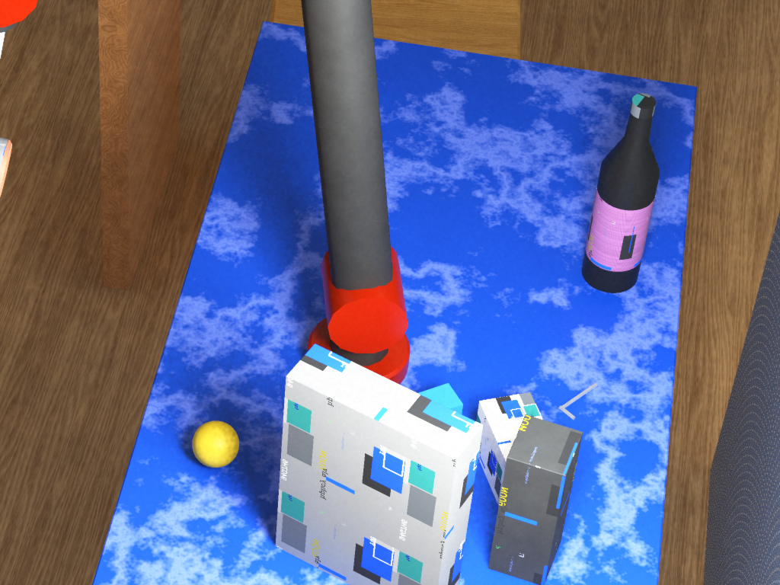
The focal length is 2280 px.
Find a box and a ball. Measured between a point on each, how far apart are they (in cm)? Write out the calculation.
Box: at (372, 476), depth: about 249.5 cm
Ball: at (215, 444), depth: about 271.6 cm
Offset across the image: about 19.0 cm
Depth offset = 271.6 - 249.5 = 22.1 cm
Distance = sqrt(offset across the image^2 + depth offset^2) = sqrt(19.0^2 + 22.1^2) = 29.1 cm
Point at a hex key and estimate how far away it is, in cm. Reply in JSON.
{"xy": [573, 400], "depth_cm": 287.2}
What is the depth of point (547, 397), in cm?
287.8
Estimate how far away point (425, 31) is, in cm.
399.1
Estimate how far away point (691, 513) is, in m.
3.858
